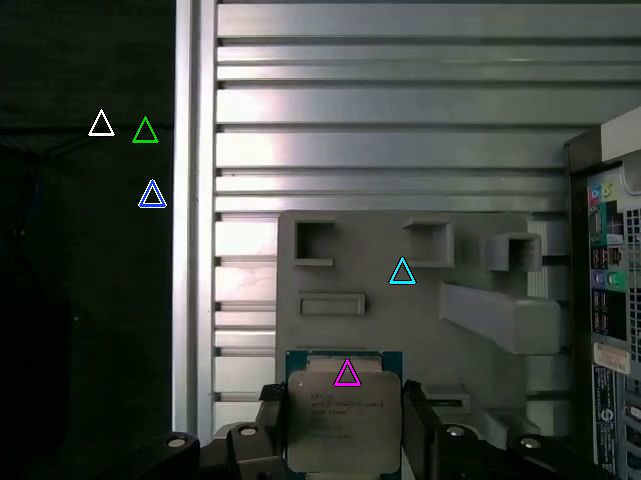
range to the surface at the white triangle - 121.3 cm
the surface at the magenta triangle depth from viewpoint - 14.8 cm
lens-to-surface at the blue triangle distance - 120.2 cm
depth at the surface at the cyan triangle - 34.5 cm
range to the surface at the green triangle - 120.2 cm
